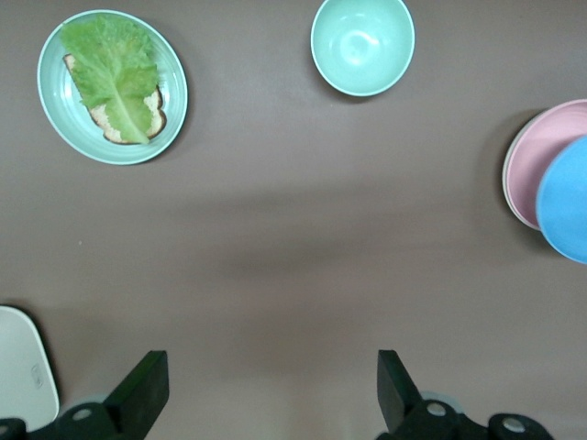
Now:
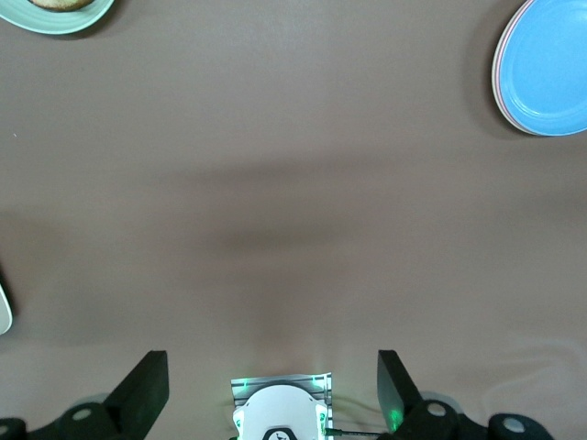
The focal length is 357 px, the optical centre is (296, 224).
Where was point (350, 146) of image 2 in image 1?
[376, 244]
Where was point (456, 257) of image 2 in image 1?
[479, 340]
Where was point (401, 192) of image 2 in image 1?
[423, 283]
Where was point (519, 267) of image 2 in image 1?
[541, 349]
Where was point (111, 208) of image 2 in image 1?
[158, 302]
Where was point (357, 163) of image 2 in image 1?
[382, 258]
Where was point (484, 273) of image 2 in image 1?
[507, 356]
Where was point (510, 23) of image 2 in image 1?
[513, 140]
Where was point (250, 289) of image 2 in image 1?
[283, 374]
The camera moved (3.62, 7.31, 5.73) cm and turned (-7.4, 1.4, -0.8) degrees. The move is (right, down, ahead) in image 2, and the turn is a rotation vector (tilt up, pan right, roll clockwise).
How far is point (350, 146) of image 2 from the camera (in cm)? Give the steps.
Same point in image 1: (376, 244)
Lens distortion: small
With the camera's turn undone = (376, 244) rotated by (7.4, -1.4, 0.8) degrees = (367, 199)
Parallax in y = 199 - 146 = 53 px
Pixels from centre = 199 - 224 = -25 px
Depth = (focal length * move down - pixels from centre * move ahead) / parallax = (357 * 7.31 - (-25) * 5.73) / 53 = (2609.67 - (-143.25)) / 53 = 2752.92 / 53 = 51.9 cm
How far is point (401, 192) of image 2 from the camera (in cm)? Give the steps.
Same point in image 1: (423, 283)
Lens distortion: small
With the camera's turn undone = (423, 283) rotated by (7.4, -1.4, 0.8) degrees = (411, 238)
Parallax in y = 238 - 192 = 46 px
Pixels from centre = 238 - 224 = 14 px
Depth = (focal length * move down - pixels from centre * move ahead) / parallax = (357 * 7.31 - 14 * 5.73) / 46 = (2609.67 - 80.22) / 46 = 2529.45 / 46 = 55.0 cm
